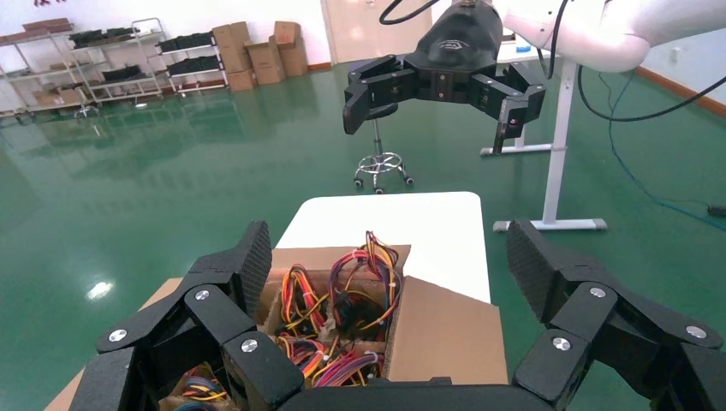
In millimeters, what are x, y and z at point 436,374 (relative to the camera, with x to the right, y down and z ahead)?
(73, 167, 377)

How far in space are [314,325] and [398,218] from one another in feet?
2.061

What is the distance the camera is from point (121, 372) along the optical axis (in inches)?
3.16

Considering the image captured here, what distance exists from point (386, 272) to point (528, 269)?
0.345 metres

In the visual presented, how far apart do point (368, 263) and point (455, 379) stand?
6.82 inches

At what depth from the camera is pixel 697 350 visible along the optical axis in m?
0.083

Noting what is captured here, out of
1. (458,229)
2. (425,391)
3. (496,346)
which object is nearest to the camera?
(425,391)

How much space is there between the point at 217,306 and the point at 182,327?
0.44 inches

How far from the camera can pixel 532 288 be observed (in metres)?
0.131

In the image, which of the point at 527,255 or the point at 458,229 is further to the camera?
the point at 458,229

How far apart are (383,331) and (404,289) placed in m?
0.060

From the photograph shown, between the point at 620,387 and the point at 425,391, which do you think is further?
the point at 620,387

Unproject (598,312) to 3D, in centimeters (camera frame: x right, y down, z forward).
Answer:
(6.0, 2.6, 9.4)

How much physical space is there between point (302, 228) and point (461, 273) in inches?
18.39

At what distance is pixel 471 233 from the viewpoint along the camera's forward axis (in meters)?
0.975

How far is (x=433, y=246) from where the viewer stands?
3.086ft

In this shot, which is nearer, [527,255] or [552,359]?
[552,359]

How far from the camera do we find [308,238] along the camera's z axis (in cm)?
102.5

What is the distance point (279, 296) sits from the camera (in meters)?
0.510

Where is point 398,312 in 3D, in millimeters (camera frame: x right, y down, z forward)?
(40, 120, 434)

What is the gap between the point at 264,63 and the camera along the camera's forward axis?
4913 mm

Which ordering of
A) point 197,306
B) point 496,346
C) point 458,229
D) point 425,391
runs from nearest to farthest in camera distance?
point 425,391
point 197,306
point 496,346
point 458,229

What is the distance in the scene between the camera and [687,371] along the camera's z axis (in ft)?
0.265
